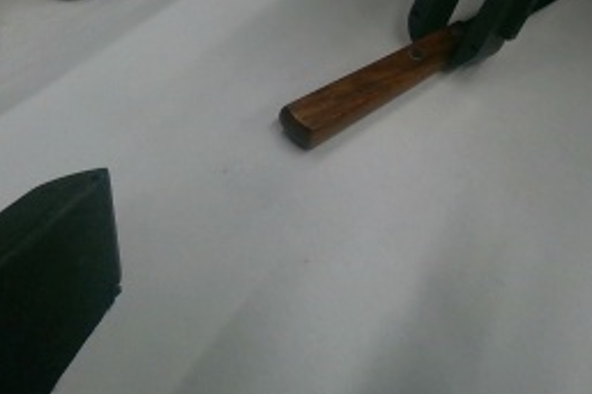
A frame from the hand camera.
To grasp the knife handle, what opening width is needed, in mm? No need to be exact. Number only. 16
